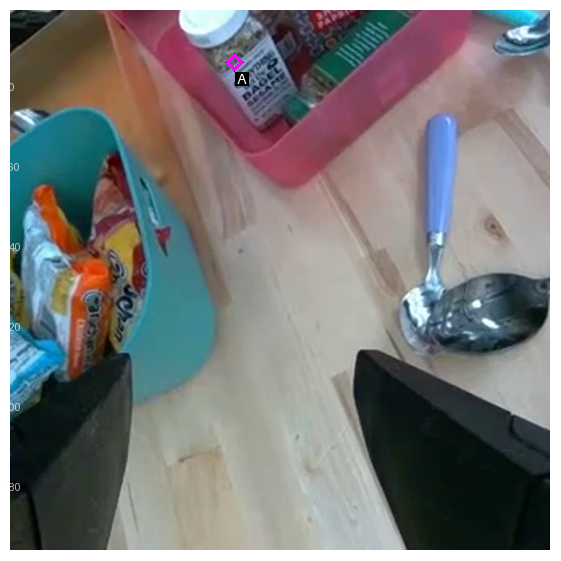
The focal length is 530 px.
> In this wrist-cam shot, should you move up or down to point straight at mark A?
up
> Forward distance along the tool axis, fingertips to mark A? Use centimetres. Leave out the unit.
28
